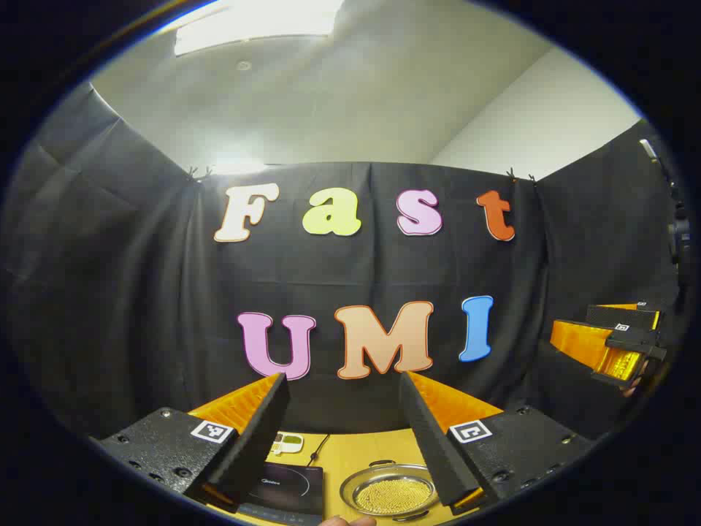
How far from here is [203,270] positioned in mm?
831

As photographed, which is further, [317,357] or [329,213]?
[329,213]

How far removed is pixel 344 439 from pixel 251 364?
499 mm

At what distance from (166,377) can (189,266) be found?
563mm

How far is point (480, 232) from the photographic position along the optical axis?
822 mm

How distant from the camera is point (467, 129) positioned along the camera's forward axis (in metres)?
1.595

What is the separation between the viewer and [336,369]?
2.368ft

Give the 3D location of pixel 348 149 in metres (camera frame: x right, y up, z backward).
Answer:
(-0.015, 1.388, -2.242)

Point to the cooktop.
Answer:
[288,489]

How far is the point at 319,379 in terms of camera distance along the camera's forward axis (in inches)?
28.07

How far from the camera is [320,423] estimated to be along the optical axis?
2.257 feet

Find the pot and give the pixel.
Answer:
[390,494]

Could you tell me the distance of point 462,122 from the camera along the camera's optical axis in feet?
5.228

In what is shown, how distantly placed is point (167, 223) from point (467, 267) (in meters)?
1.263

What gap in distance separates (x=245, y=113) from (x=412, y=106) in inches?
59.64

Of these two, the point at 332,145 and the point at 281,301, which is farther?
the point at 332,145

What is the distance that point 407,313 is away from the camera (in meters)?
0.752

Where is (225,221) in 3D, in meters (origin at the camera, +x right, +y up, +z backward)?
(-0.548, 0.209, -0.911)

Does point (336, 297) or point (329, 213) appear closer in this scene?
point (336, 297)
